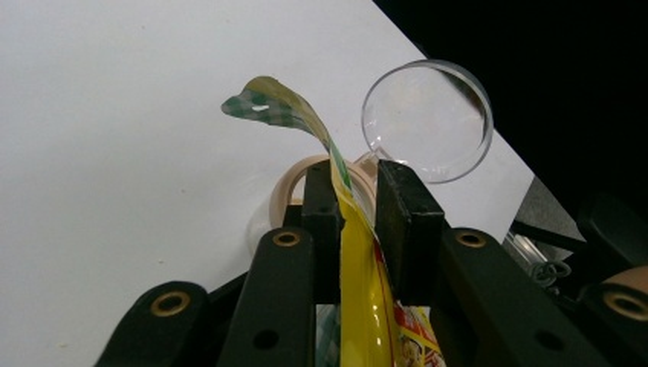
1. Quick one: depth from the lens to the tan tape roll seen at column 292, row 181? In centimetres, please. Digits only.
21.4
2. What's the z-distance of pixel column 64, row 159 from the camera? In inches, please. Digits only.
9.7
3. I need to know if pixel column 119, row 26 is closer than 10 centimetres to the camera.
no
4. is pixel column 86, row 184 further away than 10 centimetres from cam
yes
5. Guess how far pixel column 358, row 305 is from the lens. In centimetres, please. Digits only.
8.3
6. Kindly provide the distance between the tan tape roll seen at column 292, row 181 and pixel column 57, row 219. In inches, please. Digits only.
6.7
